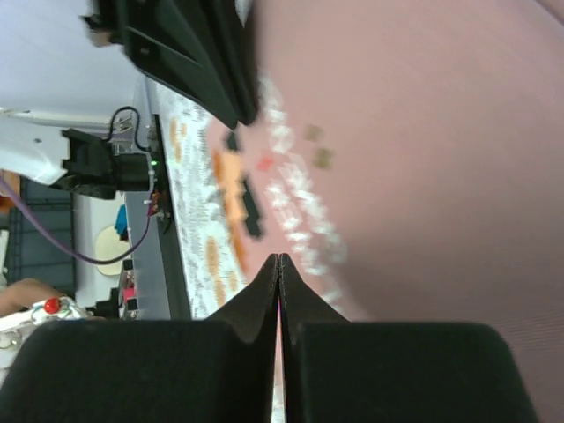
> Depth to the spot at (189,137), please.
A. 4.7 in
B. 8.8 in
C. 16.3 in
C.
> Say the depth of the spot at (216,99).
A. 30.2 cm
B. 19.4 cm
B.
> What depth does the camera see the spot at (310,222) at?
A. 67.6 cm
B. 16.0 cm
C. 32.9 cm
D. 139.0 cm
B.
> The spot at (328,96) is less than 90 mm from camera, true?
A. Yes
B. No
B.
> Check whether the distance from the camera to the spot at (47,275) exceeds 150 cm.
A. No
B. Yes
B.
